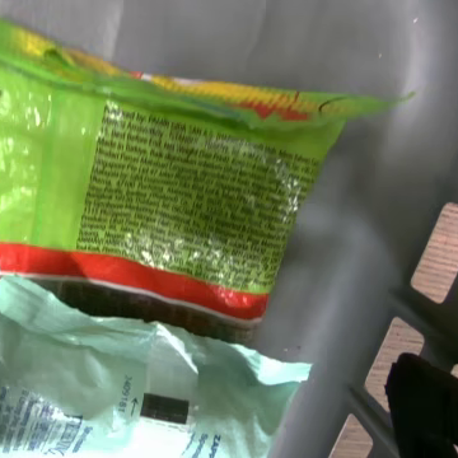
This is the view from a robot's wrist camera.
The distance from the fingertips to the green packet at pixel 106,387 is 2 cm.
